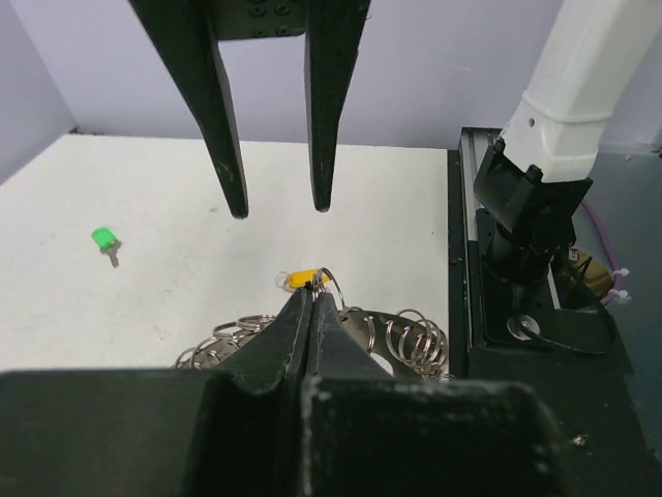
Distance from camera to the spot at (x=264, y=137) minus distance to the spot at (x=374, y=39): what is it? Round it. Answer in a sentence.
The spot at (x=264, y=137) is 6 in farther back.
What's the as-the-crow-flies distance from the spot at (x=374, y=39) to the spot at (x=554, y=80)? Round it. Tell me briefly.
Roughly 14 in.
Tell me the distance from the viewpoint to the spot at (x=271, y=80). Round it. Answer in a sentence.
The depth is 26 in.
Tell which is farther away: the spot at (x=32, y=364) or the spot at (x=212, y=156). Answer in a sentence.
My answer is the spot at (x=32, y=364).
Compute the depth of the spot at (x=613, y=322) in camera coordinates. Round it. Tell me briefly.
Approximately 15 in.
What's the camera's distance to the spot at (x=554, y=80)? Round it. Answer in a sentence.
Its depth is about 12 in.
